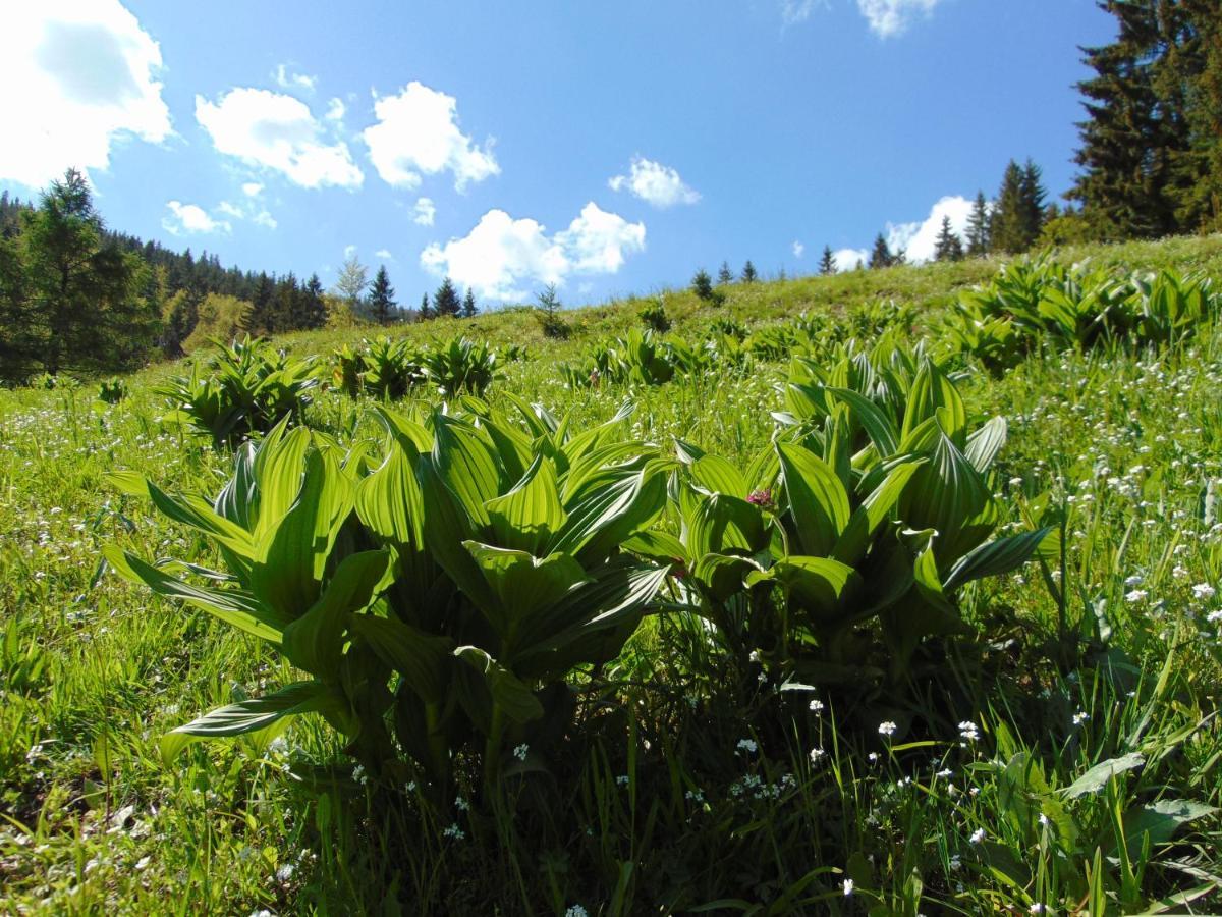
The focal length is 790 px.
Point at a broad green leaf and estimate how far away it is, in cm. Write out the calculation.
Pixel: (202, 595)
Edges: (102, 549), (282, 630)
Size in pixels = sqrt((282 - 102)^2 + (630 - 549)^2) = 197 px
Physical size ≈ 27.0 cm
Depth = focal length * physical size / size in pixels = 790 * 27.0 / 197 = 108.3 cm
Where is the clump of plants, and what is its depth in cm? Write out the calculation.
Pixel: (424, 581)
Edges: (126, 576), (659, 567)
Size in pixels = sqrt((659 - 126)^2 + (576 - 567)^2) = 533 px
Physical size ≈ 74.1 cm
Depth = focal length * physical size / size in pixels = 790 * 74.1 / 533 = 109.8 cm
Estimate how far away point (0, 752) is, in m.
1.332
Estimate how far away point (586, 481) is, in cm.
116.2
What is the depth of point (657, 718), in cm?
129.1
